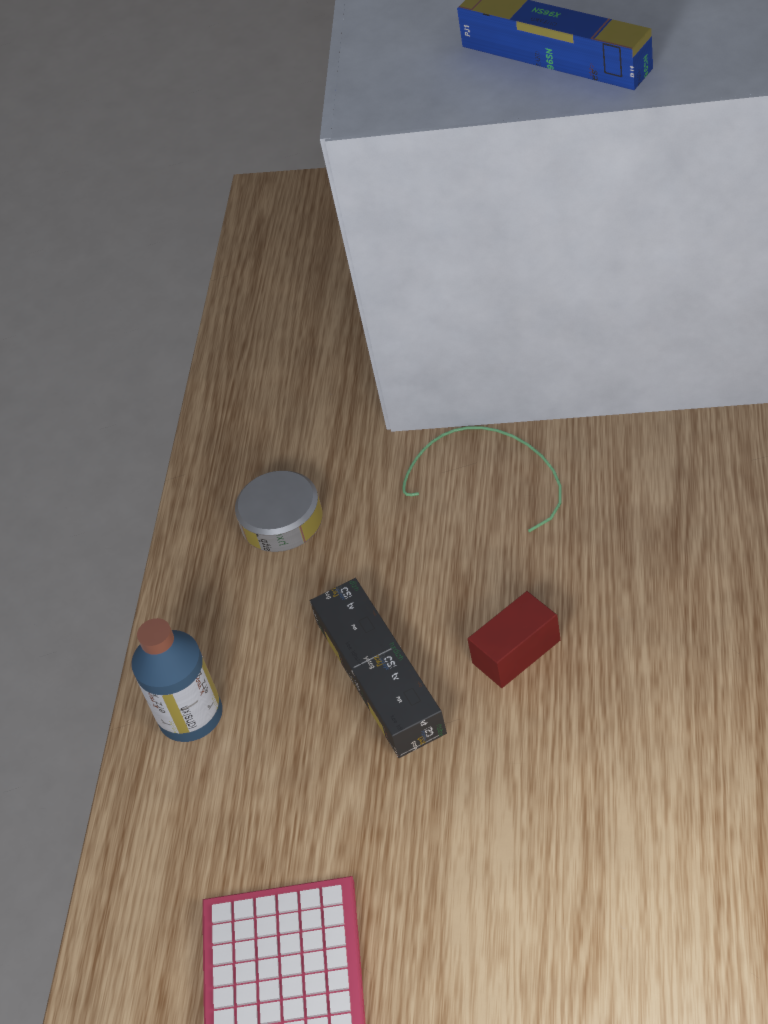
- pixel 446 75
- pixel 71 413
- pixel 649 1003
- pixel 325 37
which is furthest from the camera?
pixel 325 37

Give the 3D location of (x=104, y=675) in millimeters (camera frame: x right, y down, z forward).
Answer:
(-438, 256, 2600)

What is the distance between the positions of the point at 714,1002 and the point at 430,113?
78.6cm

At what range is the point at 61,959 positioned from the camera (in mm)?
1412

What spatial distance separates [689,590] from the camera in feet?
5.10

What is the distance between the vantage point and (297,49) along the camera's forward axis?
362.8cm

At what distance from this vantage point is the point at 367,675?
150.4cm

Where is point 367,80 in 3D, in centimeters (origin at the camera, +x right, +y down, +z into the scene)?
(-1.5, -39.4, 151.4)

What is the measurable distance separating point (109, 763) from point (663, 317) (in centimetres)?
67.6

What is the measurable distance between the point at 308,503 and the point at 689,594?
38.5 centimetres

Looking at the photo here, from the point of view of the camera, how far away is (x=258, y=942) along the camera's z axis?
137.4 centimetres

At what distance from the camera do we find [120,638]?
2.64 metres

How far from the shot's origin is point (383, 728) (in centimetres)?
149.0

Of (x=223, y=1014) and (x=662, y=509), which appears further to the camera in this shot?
(x=662, y=509)

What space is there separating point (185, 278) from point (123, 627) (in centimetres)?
82.8

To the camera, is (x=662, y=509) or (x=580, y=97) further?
(x=662, y=509)

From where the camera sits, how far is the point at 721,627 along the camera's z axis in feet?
5.00

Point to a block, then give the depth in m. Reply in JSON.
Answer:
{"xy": [514, 639], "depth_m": 1.500}
